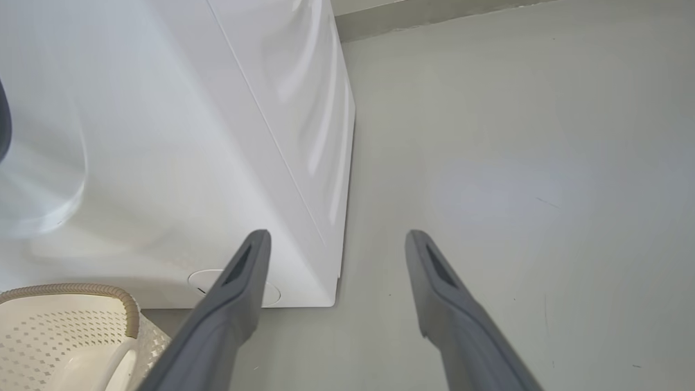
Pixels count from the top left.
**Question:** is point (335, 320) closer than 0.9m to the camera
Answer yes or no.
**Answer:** Yes.

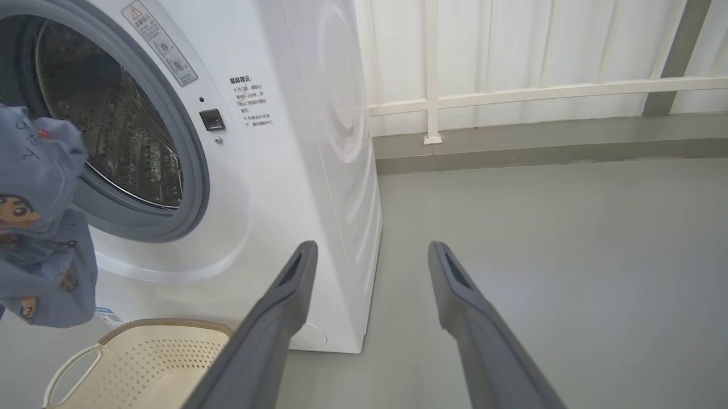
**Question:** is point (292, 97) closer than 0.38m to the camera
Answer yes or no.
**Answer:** Yes.

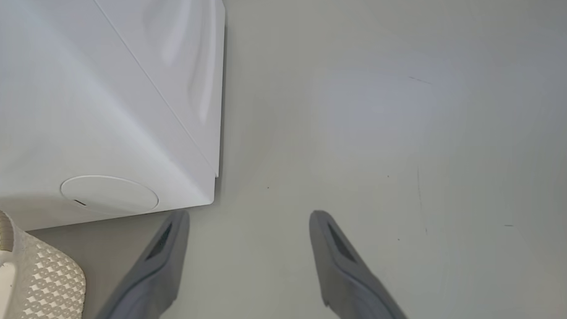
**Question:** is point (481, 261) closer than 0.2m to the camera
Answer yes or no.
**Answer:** No.

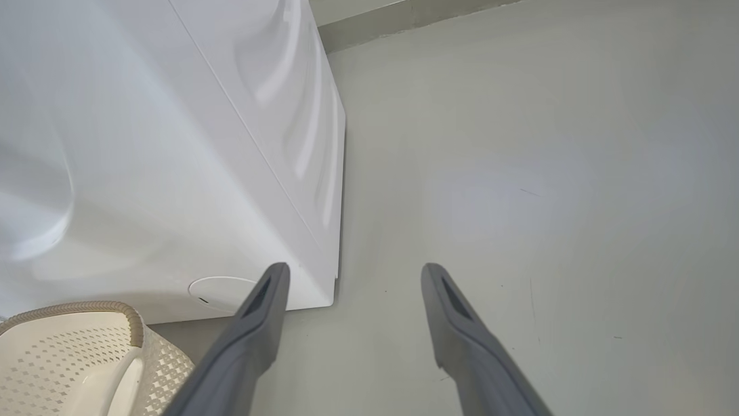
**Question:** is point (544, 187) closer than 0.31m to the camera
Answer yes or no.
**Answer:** No.

